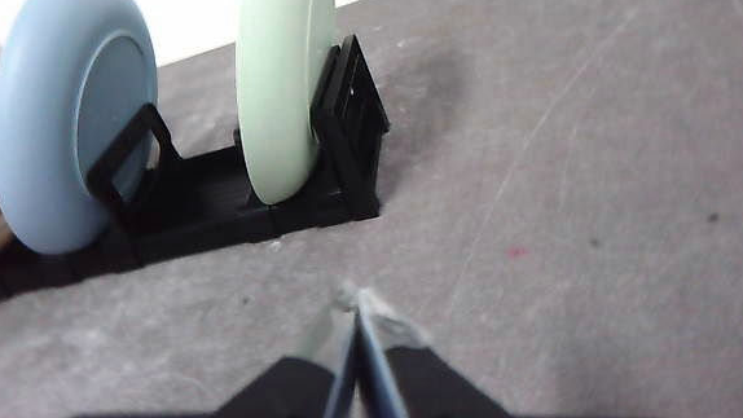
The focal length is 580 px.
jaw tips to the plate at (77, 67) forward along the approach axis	0.237 m
